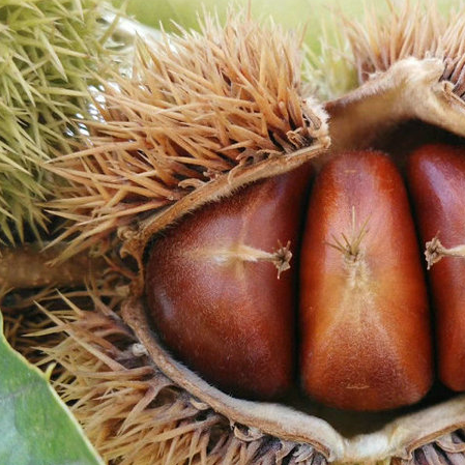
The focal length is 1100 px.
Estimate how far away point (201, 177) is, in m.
0.128
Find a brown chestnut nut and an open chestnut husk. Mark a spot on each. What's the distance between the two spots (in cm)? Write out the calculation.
Brown chestnut nut: at (364, 289), depth ≈ 12.3 cm
Open chestnut husk: at (332, 279), depth ≈ 12.4 cm
Difference across the image ≈ 0.4 cm
Depth difference = 12.4 - 12.3 = 0.1 cm
Straight-line distance = √(difference across the image² + depth difference²) = √(0.4² + 0.1²) = 0.4 cm
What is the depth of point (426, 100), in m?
0.134
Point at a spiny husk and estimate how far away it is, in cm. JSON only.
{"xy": [249, 139], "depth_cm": 12.6}
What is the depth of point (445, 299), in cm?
12.8
